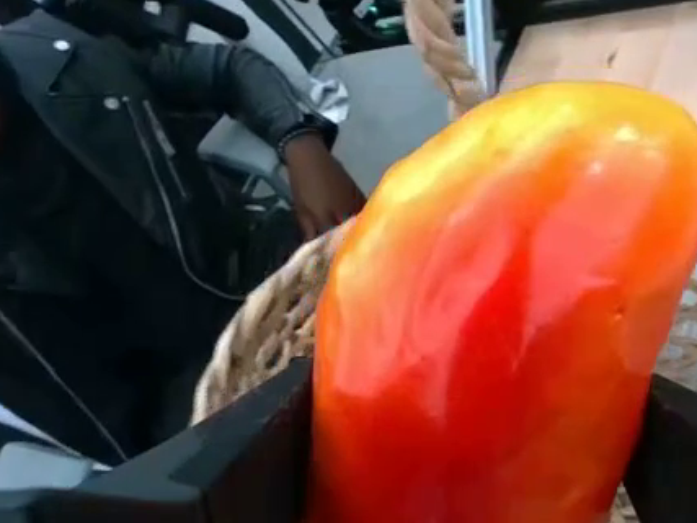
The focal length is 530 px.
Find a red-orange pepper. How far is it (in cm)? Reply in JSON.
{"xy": [503, 335], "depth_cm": 7.1}
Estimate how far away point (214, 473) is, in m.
0.062
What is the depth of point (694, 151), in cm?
7.4
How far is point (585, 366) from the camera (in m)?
0.072
